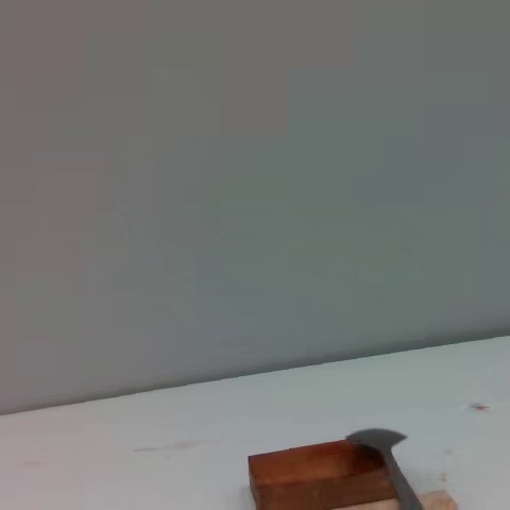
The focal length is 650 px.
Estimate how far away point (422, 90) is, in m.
0.423
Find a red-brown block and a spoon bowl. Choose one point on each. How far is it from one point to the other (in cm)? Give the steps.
Red-brown block: pixel (320, 476), depth: about 28.4 cm
Spoon bowl: pixel (378, 438), depth: about 32.2 cm
Offset across the image: about 3.2 cm
Depth offset = 32.2 - 28.4 = 3.8 cm
Distance = sqrt(offset across the image^2 + depth offset^2) = sqrt(3.2^2 + 3.8^2) = 5.0 cm
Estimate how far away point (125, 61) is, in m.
0.383
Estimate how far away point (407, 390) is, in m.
0.393
